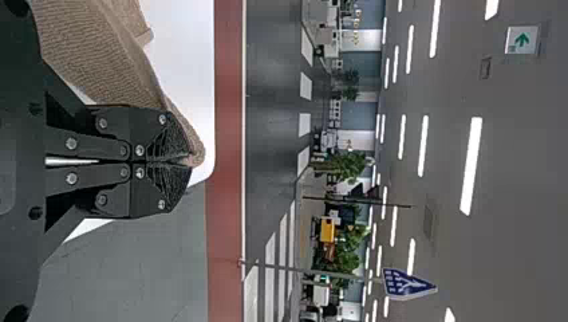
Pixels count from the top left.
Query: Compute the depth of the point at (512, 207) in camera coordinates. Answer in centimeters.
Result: 278.9cm
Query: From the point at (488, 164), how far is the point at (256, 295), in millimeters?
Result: 3340mm
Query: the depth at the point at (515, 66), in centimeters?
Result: 287.6cm
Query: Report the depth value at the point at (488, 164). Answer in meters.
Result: 3.312m
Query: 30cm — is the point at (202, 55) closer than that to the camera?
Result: no
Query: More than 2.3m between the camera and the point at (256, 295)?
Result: yes
